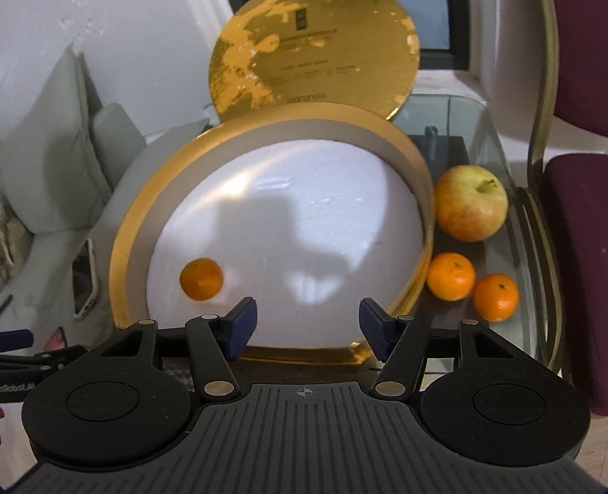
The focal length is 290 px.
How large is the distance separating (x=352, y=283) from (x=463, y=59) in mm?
517

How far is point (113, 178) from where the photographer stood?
21.19 inches

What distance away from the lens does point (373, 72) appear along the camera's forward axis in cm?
37.5

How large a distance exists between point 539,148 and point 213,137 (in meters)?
0.503

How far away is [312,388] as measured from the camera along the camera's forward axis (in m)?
0.059

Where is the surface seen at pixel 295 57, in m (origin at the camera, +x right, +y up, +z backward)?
(-0.016, 0.312, -0.405)

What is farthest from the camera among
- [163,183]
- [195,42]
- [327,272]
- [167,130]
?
[167,130]

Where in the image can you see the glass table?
[457, 113]

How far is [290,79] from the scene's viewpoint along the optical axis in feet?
1.372

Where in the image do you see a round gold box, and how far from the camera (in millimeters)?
[144, 223], 347 millimeters

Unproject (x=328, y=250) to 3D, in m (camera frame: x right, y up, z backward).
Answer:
(0.025, -0.004, -0.297)

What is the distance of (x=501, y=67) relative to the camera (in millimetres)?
323

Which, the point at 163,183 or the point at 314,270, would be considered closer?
the point at 314,270

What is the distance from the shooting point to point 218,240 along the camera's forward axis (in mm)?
346

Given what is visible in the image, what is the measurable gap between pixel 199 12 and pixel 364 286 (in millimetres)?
565

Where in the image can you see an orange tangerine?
(201, 279)

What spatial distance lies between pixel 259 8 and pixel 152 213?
40.6 cm

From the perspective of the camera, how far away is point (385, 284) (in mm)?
260

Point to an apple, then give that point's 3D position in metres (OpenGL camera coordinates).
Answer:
(471, 203), at (0.152, 0.039, -0.232)

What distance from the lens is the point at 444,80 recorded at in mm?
472

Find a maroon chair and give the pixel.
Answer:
[577,242]

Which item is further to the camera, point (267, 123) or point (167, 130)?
point (167, 130)
